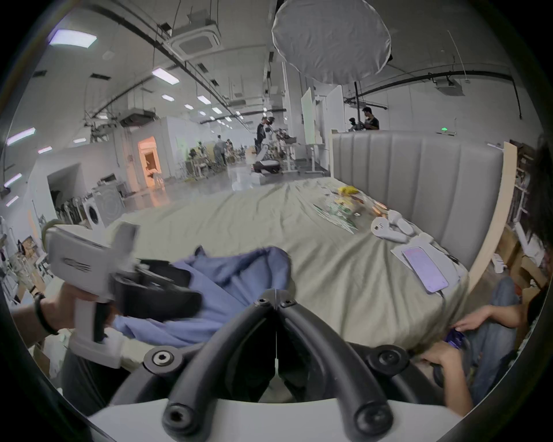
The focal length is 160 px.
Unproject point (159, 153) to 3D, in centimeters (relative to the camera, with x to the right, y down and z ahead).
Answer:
(-509.9, -294.8, 549.3)

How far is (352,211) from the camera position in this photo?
1.999 ft

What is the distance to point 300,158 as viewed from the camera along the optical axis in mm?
5321

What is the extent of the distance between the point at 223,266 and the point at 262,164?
386.2cm

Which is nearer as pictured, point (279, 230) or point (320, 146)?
point (279, 230)

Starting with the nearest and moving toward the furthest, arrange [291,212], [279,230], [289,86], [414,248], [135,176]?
[414,248], [279,230], [291,212], [289,86], [135,176]

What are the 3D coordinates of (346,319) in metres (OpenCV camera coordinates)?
(0.134, 0.190, 0.261)

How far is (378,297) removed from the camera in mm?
284

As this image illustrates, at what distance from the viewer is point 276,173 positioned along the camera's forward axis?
159.23 inches

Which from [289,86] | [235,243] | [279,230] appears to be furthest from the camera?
[289,86]

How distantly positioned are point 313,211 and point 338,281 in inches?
15.64

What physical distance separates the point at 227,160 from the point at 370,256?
700.6cm

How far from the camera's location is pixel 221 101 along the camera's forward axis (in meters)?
5.851

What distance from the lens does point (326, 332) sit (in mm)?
62

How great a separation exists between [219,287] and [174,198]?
3.985 meters

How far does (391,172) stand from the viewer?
57.2 centimetres

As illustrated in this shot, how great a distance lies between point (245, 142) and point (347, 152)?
6.670 metres

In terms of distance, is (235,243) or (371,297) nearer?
(371,297)

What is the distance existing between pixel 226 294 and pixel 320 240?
32.6 centimetres

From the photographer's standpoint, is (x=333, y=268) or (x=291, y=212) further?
(x=291, y=212)

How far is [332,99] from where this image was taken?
7.917ft

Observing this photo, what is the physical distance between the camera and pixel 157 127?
5056 mm

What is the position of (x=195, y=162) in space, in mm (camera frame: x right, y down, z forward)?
(-3043, -2210, 5384)
